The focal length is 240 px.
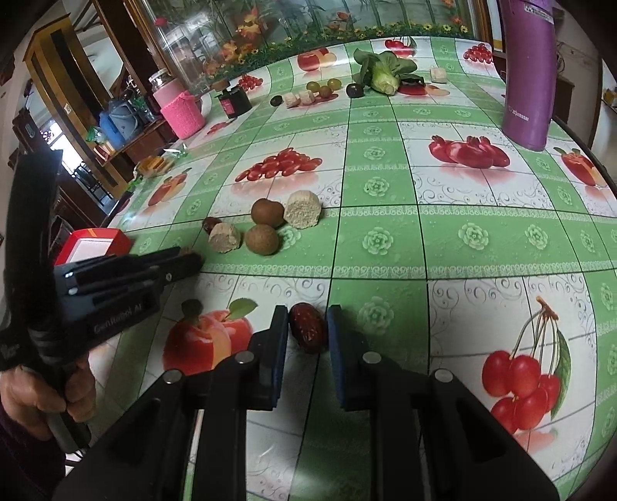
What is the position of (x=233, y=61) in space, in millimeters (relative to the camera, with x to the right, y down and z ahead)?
(-400, -1058, 940)

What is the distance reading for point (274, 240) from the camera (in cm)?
16.1

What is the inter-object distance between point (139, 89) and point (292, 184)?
1653 mm

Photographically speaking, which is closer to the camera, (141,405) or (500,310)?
(141,405)

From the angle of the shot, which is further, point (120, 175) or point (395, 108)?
point (120, 175)

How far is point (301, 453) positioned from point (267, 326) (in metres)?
0.08

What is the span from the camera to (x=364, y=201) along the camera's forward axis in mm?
171

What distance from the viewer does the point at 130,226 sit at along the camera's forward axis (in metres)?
0.29

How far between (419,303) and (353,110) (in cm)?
27.3

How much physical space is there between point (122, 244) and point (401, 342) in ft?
1.04

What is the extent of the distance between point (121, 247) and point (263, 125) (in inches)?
10.61

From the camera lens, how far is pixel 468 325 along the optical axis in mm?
99

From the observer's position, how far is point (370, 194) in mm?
174

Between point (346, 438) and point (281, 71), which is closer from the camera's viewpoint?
point (346, 438)

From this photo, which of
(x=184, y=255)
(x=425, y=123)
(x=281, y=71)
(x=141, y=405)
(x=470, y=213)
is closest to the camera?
(x=141, y=405)

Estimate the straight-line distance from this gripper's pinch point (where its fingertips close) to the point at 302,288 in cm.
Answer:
2.1

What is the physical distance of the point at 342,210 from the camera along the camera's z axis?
17.2cm

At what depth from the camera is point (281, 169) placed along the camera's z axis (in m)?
0.23

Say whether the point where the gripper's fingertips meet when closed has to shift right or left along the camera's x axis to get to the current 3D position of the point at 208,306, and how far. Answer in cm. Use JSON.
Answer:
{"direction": "left", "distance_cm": 7.0}

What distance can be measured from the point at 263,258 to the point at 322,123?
0.672ft

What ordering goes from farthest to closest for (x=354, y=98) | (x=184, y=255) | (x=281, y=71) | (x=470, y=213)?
1. (x=281, y=71)
2. (x=354, y=98)
3. (x=184, y=255)
4. (x=470, y=213)

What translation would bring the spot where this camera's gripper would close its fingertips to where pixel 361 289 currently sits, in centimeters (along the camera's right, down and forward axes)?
(3.1, -1.6, 0.3)

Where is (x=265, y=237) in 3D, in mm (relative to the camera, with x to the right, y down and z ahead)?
(-27, -11, 157)

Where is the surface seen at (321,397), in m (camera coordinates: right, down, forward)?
(0.008, 0.072, 0.104)

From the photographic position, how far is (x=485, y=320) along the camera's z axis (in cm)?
9.6

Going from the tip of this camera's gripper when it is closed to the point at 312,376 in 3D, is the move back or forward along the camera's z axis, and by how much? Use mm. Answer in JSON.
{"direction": "back", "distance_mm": 18}

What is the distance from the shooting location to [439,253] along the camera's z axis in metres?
0.13
